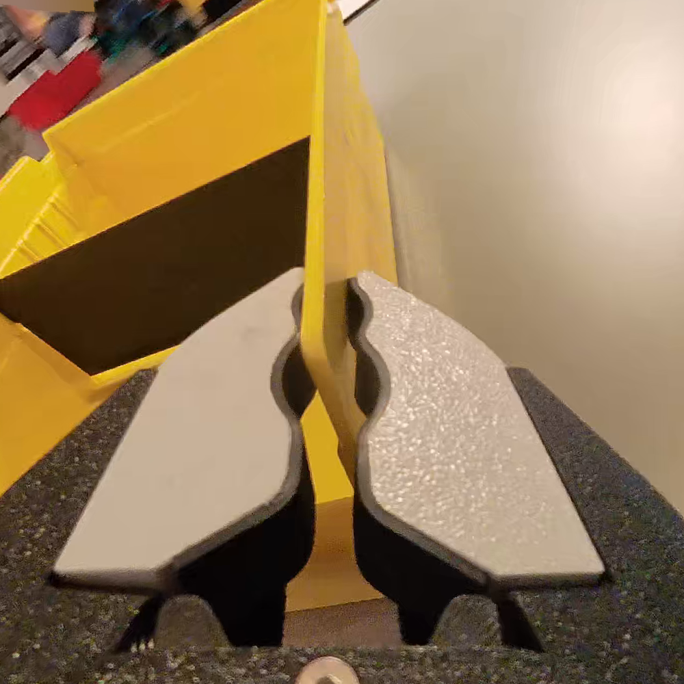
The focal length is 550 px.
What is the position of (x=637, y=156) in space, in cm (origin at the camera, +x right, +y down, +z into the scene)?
(12.8, -8.2, 24.0)

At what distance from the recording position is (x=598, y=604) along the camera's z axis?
0.063 metres

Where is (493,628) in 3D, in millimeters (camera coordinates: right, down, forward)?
(16, 30, 60)

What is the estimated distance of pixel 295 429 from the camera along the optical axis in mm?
82

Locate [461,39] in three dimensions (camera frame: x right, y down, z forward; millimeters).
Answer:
(85, -220, 390)

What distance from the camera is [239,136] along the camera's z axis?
34.0cm

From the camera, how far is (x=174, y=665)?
0.173ft

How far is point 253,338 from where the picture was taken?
0.101 metres

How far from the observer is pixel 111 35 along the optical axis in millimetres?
2010

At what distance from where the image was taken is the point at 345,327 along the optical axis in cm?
12.9

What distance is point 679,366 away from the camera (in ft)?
0.578

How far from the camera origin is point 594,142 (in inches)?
10.18
